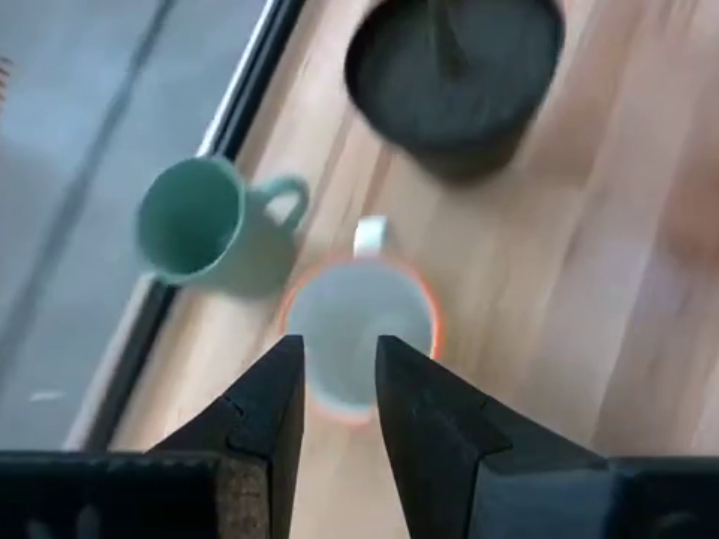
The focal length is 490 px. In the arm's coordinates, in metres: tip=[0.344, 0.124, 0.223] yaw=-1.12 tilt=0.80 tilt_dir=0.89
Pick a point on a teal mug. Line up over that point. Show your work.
Teal mug: at (193, 222)
Going straight down, the gripper lands at: (468, 418)
Error right in the image ≈ -0.172 m
Error up in the image ≈ 0.142 m
Image right, in the arm's axes = (cos(yaw), sin(yaw)) = (cos(-1.12), sin(-1.12)) = (0.436, -0.900)
Image up, in the arm's axes = (-sin(yaw), cos(yaw)) = (0.900, 0.436)
Move = error right * image right + error up * image up = -0.172 * (0.436, -0.900) + 0.142 * (0.900, 0.436) = (0.053, 0.217) m
New position = tip + move = (0.344, 0.124) + (0.053, 0.217) = (0.397, 0.341) m
Length of the move = sqrt(0.053^2 + 0.217^2) = 0.223 m
Lined up to begin with (within 0.02 m)? 0.223 >= 0.02, so no
